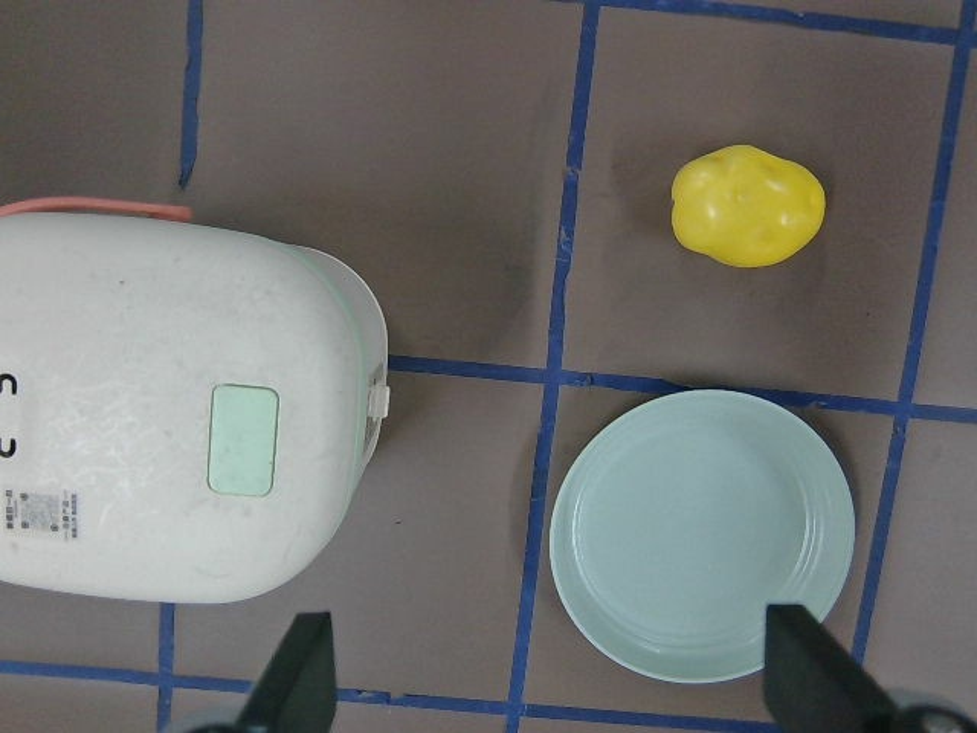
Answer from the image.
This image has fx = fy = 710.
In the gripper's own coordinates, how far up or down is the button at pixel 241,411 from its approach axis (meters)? Shift 0.030 m up.
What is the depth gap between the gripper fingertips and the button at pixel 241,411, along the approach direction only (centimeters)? About 12.3 cm along the axis.
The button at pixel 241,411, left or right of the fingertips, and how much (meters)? That's 0.111 m to the left.
